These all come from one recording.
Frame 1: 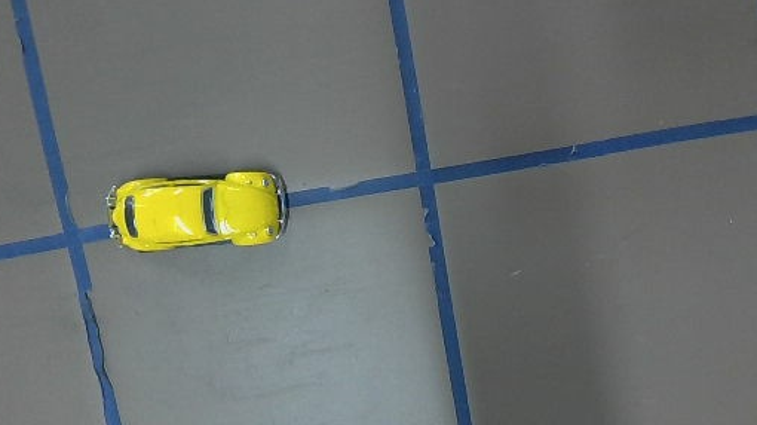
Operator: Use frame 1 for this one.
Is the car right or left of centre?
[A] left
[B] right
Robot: A
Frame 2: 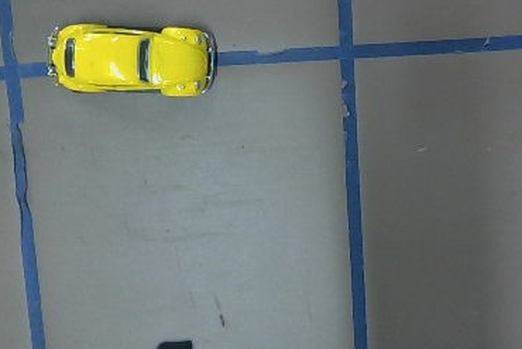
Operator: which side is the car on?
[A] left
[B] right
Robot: A
